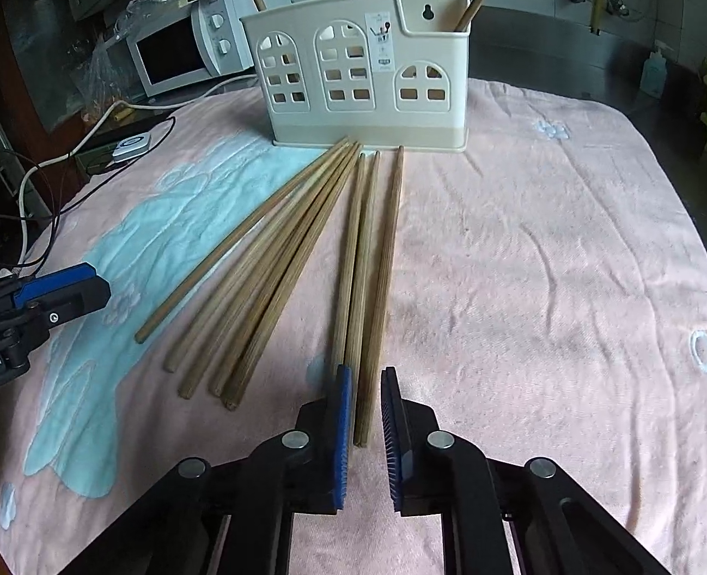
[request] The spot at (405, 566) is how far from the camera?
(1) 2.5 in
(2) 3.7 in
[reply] 2
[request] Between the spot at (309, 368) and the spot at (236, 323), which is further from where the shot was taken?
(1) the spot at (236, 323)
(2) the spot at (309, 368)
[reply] 1
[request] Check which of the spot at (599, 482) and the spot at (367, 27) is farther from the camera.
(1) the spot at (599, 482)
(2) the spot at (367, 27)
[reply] 2
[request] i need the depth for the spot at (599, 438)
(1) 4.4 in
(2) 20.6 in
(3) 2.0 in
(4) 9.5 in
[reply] 1
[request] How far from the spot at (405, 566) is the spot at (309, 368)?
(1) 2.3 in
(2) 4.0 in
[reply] 2
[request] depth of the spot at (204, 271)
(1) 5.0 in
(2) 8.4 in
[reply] 2
